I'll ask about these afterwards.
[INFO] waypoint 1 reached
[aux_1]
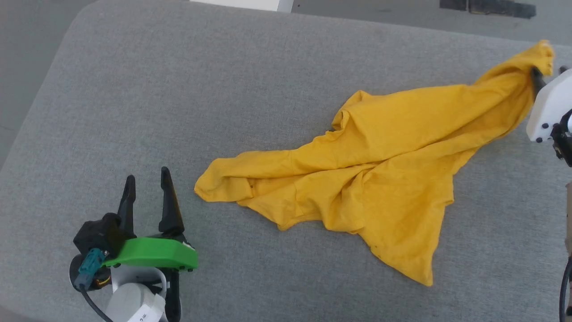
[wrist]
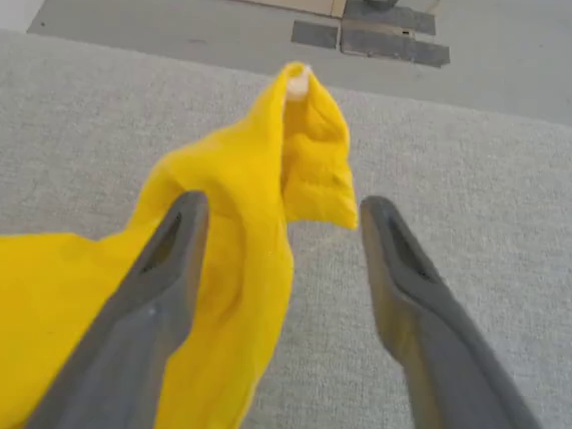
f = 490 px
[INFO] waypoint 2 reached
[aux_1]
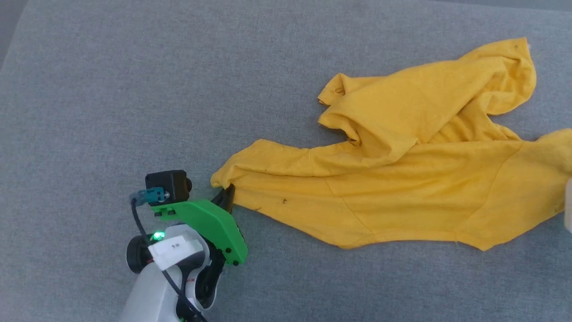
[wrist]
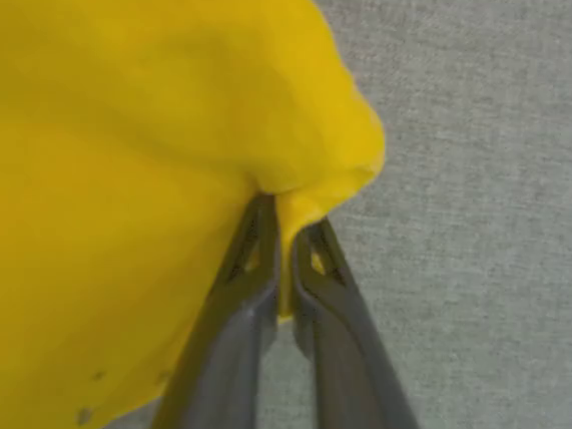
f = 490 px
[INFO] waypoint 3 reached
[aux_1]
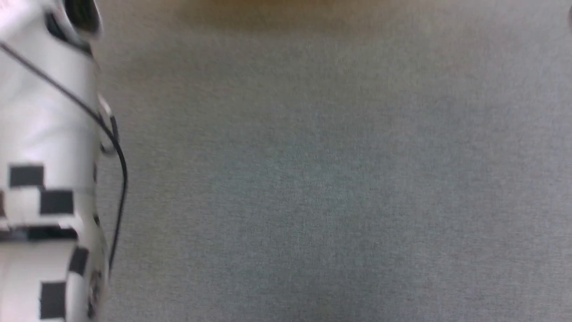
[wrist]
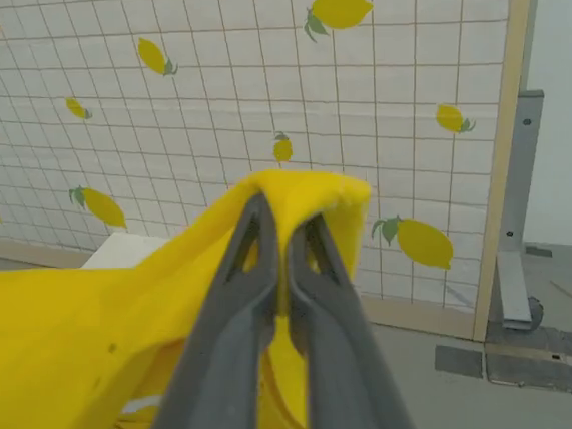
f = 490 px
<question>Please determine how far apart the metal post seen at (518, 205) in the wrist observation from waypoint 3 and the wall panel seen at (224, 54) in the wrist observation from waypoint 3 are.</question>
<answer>54.8 cm</answer>
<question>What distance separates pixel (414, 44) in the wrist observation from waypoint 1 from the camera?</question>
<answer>76.1 cm</answer>
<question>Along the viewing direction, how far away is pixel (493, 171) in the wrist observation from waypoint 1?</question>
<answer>25.8 cm</answer>
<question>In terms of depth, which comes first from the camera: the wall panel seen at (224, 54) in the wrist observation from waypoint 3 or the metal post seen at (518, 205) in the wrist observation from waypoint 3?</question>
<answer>the wall panel</answer>
